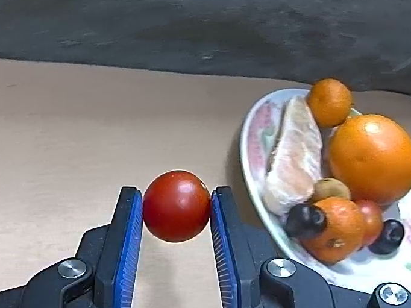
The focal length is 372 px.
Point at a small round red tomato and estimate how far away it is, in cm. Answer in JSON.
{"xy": [176, 205], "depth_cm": 11.9}
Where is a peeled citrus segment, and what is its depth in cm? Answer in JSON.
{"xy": [296, 157], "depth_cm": 23.2}
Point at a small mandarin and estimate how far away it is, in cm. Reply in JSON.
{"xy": [330, 101], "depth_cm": 25.8}
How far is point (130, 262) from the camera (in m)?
0.089
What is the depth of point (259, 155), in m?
0.232
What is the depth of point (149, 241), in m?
0.186
